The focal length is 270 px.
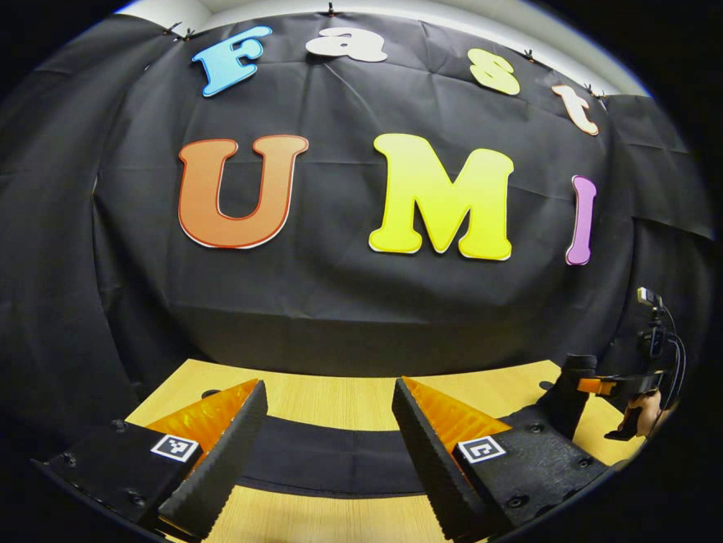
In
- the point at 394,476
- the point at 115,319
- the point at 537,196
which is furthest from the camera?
the point at 537,196

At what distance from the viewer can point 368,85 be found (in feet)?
1.440

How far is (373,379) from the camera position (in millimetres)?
551

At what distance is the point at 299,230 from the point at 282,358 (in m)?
0.303

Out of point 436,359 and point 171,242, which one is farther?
point 436,359

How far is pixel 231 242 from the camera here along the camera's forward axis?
439mm

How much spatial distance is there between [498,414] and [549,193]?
2.021 feet

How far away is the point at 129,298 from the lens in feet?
1.388

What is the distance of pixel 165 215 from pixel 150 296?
0.207 metres

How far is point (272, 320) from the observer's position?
1.572 feet

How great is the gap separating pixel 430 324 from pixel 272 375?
0.362 meters

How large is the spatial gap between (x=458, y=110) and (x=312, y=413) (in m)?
0.783

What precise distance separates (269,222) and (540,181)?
0.655 metres

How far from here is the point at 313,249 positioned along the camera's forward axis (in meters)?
0.461

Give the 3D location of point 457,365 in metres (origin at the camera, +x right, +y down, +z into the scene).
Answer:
(0.240, 0.257, 0.575)

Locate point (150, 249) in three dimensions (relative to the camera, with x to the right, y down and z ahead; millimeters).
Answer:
(-430, -58, 411)

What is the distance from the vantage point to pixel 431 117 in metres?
0.465

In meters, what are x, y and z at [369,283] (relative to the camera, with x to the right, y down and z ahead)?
(0.016, 0.026, 0.488)

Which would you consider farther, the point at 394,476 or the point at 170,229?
the point at 170,229

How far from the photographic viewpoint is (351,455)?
0.297 metres

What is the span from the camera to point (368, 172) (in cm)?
46.4

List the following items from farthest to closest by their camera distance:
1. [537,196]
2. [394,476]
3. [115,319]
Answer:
1. [537,196]
2. [115,319]
3. [394,476]

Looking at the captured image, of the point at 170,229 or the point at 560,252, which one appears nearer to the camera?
the point at 170,229
